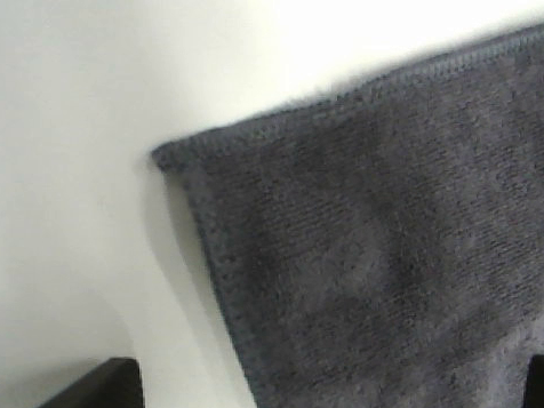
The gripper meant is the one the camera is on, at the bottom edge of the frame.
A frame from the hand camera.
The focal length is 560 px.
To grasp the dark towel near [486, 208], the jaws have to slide right.
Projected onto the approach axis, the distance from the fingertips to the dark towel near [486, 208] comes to 5 centimetres.
